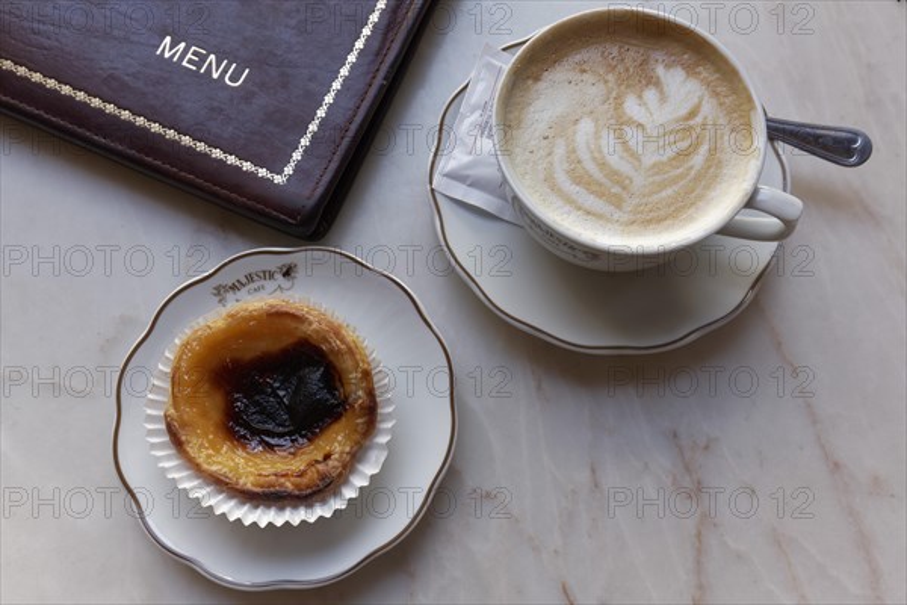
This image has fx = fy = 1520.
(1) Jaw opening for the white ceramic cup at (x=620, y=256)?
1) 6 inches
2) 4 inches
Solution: 2
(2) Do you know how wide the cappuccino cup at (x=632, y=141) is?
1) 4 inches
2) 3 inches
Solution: 1
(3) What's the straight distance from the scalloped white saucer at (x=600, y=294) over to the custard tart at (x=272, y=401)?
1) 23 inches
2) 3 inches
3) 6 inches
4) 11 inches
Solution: 3
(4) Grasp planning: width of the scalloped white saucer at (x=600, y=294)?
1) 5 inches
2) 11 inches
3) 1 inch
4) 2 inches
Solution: 1
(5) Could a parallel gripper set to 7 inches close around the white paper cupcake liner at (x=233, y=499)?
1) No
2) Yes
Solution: 2
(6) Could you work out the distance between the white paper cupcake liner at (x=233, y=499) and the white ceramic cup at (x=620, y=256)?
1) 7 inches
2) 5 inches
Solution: 1
